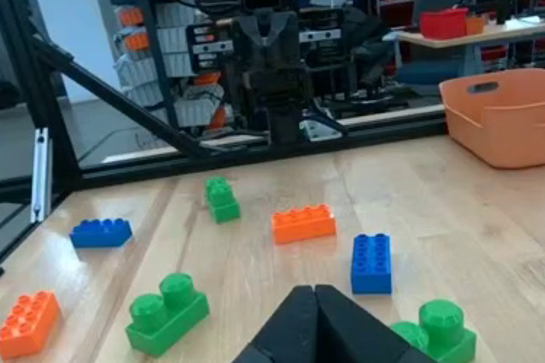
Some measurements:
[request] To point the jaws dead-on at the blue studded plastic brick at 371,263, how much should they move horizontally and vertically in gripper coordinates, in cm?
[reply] It's 8 cm right and 11 cm down.
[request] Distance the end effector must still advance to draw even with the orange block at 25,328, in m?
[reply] Estimated 0.23 m.
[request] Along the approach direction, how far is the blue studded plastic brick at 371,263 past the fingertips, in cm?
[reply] 25 cm in the pointing direction.
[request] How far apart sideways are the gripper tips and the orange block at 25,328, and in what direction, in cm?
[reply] 21 cm left, roughly.
